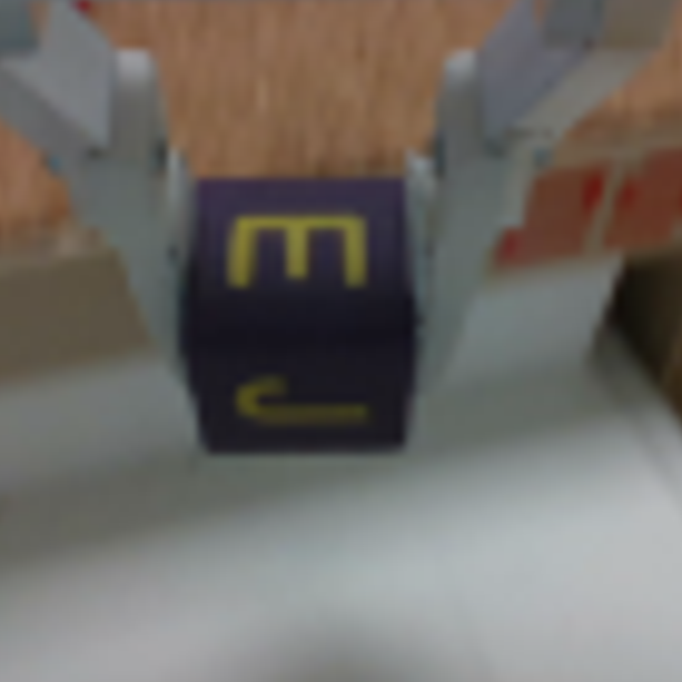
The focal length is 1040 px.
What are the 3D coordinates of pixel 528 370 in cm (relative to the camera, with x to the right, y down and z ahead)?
(5.7, 0.9, 31.9)

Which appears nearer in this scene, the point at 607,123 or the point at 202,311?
the point at 202,311

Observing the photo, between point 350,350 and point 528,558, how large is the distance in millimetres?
141

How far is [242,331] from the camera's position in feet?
0.521

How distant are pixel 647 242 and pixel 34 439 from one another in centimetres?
16.3

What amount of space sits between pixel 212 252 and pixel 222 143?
54 millimetres

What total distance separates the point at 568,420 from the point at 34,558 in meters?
0.156

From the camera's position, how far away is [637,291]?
340 mm

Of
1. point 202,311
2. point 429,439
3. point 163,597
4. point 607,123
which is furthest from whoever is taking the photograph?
point 429,439

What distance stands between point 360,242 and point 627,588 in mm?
155

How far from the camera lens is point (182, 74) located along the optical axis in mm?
223

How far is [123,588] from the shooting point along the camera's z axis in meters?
0.263

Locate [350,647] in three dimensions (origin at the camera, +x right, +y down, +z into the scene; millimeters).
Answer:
(2, 76, 258)

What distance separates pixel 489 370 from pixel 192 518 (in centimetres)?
9.9

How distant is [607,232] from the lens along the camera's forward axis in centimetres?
25.1

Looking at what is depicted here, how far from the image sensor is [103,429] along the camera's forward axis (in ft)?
0.900

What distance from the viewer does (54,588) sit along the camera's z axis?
26.2 cm

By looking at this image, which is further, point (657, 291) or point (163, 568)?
point (657, 291)

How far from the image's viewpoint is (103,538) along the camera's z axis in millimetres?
272

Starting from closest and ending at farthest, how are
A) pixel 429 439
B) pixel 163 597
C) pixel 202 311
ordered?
1. pixel 202 311
2. pixel 163 597
3. pixel 429 439

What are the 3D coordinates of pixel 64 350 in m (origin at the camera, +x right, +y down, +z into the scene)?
(-0.062, 0.002, 0.235)

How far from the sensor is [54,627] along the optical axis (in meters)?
0.255

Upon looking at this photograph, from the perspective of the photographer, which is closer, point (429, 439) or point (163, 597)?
point (163, 597)
